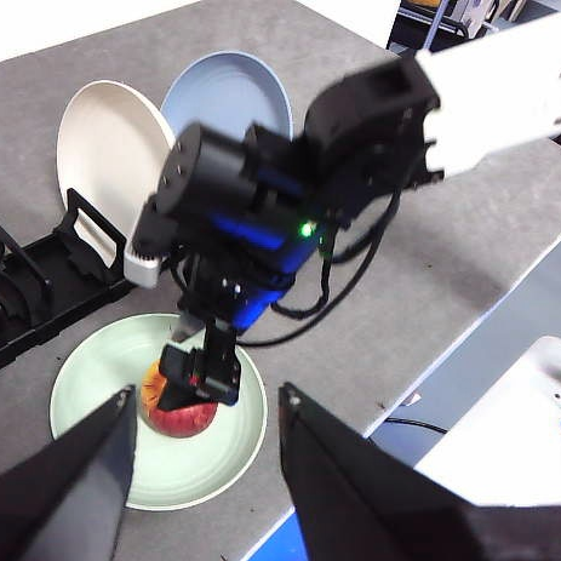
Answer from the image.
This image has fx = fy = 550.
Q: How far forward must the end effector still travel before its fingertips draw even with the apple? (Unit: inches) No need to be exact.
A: 11in
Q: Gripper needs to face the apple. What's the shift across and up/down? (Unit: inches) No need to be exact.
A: left 1in, down 8in
